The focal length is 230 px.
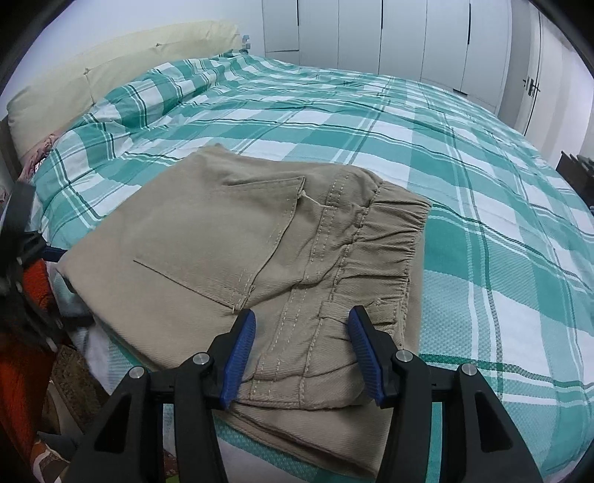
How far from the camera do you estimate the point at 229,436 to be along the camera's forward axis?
0.273 feet

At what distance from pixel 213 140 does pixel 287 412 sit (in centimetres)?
42.2

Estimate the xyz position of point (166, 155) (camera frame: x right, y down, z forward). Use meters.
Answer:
(-0.253, -0.189, 0.348)

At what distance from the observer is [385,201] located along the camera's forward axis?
0.486 ft

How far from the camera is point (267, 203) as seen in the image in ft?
0.57

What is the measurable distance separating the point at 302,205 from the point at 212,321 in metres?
0.10

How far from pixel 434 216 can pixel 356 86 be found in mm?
798

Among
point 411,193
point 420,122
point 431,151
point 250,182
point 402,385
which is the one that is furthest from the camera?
point 420,122

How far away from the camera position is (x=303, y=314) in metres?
0.12

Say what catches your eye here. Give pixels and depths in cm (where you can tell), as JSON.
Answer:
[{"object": "tan pants", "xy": [238, 242], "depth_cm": 15.4}, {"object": "cream headboard", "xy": [111, 63]}]

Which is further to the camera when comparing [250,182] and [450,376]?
[250,182]

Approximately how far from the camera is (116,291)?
0.415ft

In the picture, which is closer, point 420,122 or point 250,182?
point 250,182

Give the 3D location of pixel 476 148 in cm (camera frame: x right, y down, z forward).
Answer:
(38.2, -23.1, 34.5)

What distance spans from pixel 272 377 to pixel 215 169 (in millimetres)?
206

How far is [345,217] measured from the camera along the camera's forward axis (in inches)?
5.95

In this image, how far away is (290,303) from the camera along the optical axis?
12.6cm

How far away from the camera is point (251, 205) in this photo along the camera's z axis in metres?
0.18
